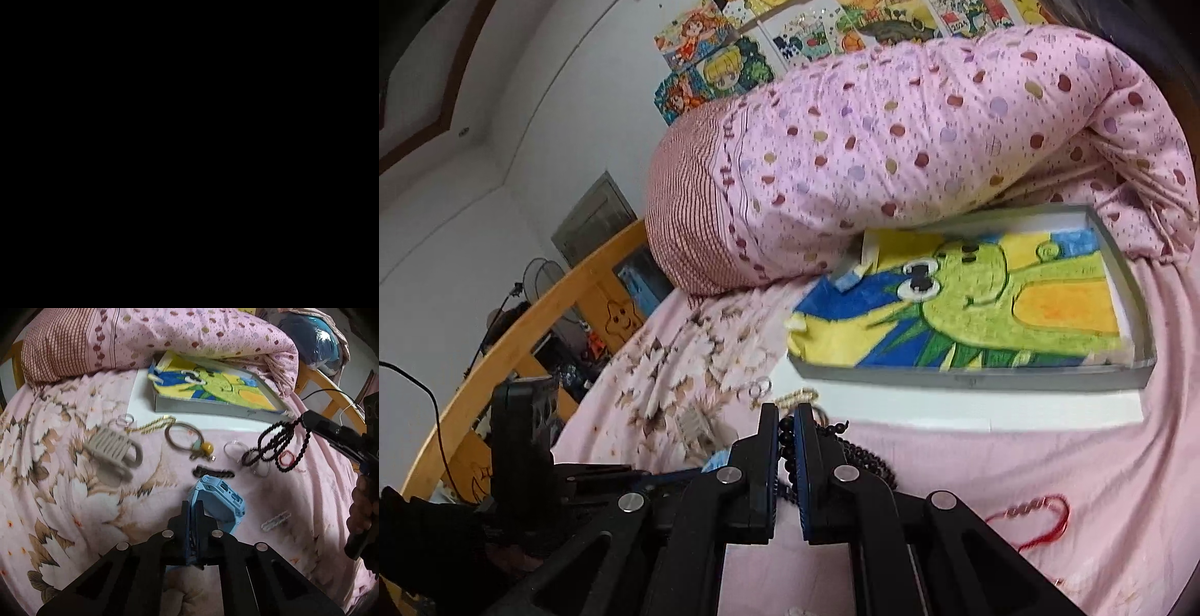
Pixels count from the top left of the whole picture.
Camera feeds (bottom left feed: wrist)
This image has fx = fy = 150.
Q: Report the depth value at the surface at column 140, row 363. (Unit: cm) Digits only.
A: 28.7
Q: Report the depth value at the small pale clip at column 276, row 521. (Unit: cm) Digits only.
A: 16.2
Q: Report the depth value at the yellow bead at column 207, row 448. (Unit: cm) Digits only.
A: 18.6
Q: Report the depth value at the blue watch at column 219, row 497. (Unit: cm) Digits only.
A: 12.7
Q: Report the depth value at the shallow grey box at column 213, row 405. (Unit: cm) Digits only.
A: 22.9
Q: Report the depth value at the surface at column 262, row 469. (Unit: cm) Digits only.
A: 20.7
